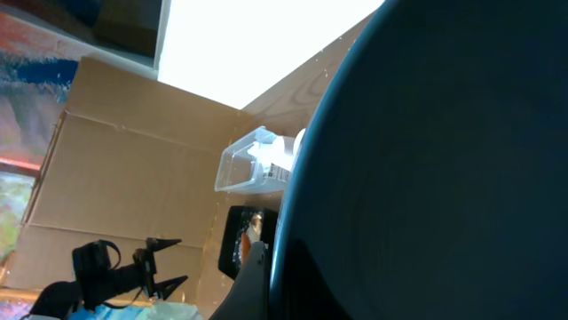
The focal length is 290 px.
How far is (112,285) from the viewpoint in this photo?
23.70 inches

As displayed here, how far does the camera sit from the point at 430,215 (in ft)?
0.408

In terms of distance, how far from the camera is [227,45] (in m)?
0.788

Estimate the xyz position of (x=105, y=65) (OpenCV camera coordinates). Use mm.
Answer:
(-650, -344, 1054)

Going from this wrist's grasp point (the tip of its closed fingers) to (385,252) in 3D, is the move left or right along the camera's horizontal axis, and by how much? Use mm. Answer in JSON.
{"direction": "right", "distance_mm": 44}

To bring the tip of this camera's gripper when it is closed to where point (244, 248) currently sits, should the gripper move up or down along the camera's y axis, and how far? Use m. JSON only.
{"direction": "down", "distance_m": 0.201}

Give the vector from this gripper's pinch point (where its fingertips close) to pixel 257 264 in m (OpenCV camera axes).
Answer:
(-0.006, -0.007, -0.019)

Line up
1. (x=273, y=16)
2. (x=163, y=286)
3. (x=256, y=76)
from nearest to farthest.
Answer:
(x=273, y=16)
(x=163, y=286)
(x=256, y=76)

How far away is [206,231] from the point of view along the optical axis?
1.173 m

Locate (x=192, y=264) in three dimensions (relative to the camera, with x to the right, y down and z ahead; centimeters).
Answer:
(-35.6, 42.1, 114.3)

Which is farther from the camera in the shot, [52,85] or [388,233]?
[52,85]

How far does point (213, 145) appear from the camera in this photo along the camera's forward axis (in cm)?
121.7

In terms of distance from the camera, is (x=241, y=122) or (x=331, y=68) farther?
(x=241, y=122)

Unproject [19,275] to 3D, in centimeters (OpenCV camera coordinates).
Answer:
(-83.8, 37.1, 91.3)

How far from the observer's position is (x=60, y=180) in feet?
3.186

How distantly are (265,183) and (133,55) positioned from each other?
2.632 feet

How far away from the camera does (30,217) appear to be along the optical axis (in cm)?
93.1

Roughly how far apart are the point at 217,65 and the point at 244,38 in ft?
0.676

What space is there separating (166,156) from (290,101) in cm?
59.9

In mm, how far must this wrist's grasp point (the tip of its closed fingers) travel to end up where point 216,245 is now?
1034

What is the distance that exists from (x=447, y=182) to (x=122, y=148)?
1.148 metres

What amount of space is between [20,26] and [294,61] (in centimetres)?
93.2

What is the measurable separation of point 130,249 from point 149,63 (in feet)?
2.286

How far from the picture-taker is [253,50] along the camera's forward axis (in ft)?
2.557

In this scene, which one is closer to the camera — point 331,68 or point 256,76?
point 331,68

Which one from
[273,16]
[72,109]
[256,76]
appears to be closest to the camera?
[273,16]

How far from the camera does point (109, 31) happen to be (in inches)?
37.10
